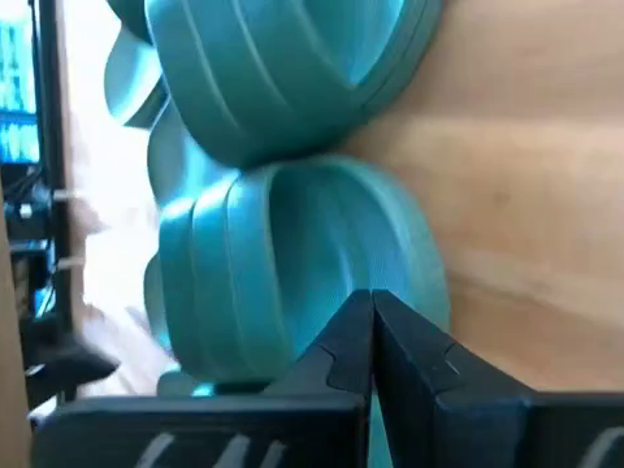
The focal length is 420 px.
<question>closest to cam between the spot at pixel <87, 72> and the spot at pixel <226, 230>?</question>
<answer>The spot at pixel <226, 230></answer>
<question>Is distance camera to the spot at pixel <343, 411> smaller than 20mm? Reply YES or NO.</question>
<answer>NO</answer>
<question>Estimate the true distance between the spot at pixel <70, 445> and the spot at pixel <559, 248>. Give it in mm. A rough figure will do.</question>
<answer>141mm</answer>
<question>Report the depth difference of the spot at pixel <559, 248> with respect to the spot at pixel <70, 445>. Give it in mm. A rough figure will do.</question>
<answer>96mm</answer>
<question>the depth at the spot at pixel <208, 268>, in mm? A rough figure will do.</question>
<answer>194mm</answer>
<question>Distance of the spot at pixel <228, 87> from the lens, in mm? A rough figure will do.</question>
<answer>181mm</answer>
